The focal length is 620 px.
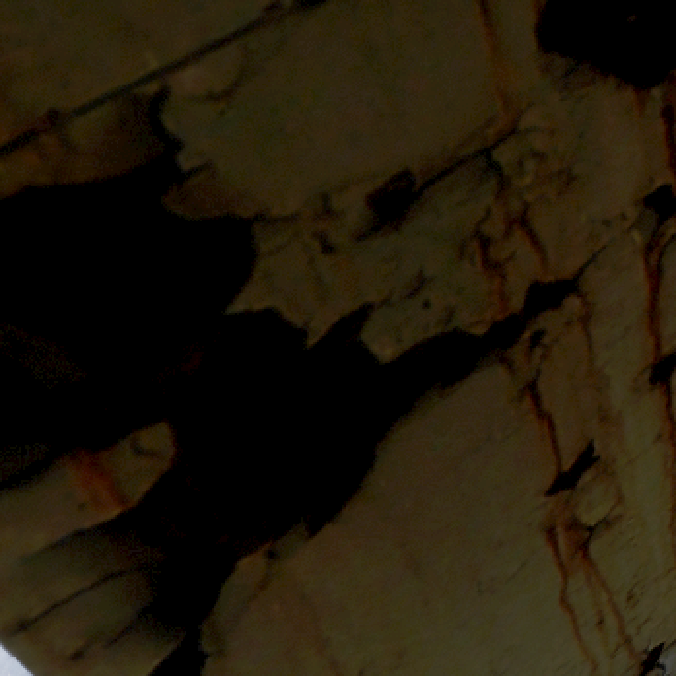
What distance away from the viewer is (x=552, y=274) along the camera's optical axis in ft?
2.12

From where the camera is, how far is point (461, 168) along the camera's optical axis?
1.74 feet

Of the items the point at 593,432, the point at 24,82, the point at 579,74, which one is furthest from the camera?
the point at 593,432

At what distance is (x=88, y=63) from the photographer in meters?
0.34

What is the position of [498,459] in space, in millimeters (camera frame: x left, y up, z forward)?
(-166, -120, 716)

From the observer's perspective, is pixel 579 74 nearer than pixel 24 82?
No

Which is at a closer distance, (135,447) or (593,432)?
(135,447)

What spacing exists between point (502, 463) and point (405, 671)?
26cm

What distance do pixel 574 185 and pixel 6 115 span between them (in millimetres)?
508

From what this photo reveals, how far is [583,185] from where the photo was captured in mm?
621

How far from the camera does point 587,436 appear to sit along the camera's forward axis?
791 mm

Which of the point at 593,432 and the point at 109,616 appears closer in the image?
the point at 109,616

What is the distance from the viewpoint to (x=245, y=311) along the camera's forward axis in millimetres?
475

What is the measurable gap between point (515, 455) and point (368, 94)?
0.44 metres

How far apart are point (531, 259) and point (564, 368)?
0.15 metres

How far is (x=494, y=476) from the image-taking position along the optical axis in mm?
725

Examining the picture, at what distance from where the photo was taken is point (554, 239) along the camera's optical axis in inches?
24.7

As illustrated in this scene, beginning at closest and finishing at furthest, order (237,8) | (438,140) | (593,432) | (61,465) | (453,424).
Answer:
(237,8), (61,465), (438,140), (453,424), (593,432)

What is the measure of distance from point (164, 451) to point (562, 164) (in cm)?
44

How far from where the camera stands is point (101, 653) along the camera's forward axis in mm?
535

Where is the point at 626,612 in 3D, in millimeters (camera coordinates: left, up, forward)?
(-400, -372, 1015)

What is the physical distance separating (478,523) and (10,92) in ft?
2.07

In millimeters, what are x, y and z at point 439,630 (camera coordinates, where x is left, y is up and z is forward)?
(-107, -314, 779)
